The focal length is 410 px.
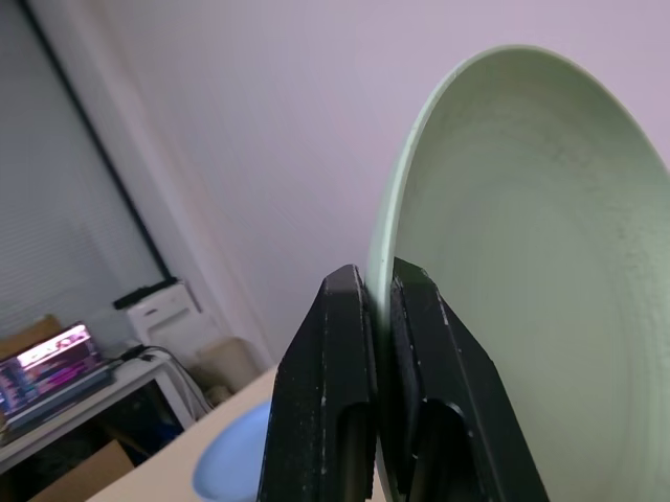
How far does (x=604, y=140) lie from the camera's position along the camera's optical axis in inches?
6.71

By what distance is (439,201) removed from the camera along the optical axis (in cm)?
12.6

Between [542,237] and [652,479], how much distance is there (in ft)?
0.322

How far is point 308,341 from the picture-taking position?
6.9 cm

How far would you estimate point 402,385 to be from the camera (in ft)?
0.220

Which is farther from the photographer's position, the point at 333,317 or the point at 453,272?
the point at 453,272

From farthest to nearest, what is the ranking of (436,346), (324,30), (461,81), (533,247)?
(324,30), (533,247), (461,81), (436,346)

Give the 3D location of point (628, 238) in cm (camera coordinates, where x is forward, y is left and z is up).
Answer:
(18.1, -13.2, 0.5)

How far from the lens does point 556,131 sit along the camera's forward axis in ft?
0.528

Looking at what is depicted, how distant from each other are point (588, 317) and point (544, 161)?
6.7 centimetres

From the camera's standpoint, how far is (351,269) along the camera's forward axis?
0.278ft

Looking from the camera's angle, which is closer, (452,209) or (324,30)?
(452,209)

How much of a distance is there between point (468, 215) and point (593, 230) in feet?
0.268

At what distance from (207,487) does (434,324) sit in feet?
1.658

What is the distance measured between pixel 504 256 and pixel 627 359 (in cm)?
8.4

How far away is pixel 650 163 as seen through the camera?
174mm

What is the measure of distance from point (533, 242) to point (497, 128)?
46mm

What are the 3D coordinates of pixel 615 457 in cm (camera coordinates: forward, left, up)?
(15.0, -10.4, -7.6)

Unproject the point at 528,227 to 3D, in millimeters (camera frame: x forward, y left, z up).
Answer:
(156, -75, 9)

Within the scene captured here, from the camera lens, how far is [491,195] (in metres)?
0.145

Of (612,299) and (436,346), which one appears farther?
(612,299)

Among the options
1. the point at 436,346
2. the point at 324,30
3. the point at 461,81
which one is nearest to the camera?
the point at 436,346

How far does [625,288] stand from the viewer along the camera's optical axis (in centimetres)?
18.1
